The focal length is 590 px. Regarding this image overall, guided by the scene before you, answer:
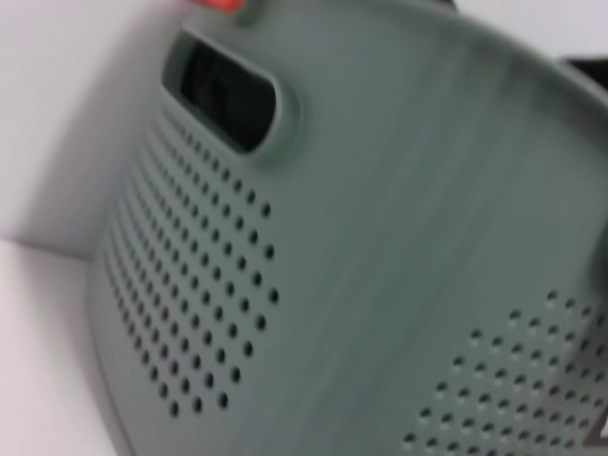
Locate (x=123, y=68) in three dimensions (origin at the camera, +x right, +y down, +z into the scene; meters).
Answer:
(-0.102, -0.090, 0.336)

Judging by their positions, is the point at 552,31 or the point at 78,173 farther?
the point at 552,31

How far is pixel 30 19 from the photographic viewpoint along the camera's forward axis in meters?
0.309

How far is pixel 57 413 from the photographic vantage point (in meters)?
0.259

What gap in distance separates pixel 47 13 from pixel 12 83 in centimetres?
4.1

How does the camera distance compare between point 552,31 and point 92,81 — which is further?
point 552,31

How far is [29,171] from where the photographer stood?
13.37 inches

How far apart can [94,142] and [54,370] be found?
13.6 cm

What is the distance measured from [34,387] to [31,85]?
16.0cm

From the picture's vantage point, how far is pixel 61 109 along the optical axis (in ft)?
1.105

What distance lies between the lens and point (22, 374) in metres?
0.270

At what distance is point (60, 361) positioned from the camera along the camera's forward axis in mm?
290

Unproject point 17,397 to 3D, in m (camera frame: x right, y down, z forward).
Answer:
(-0.123, 0.073, 0.256)

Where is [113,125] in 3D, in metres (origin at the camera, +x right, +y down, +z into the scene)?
(-0.111, -0.060, 0.349)

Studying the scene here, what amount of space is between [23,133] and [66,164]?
29mm

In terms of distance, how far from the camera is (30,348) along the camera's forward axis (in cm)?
28.9

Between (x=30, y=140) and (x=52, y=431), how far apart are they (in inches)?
6.51

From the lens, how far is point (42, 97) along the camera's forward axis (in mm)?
327

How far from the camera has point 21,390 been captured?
0.857 feet
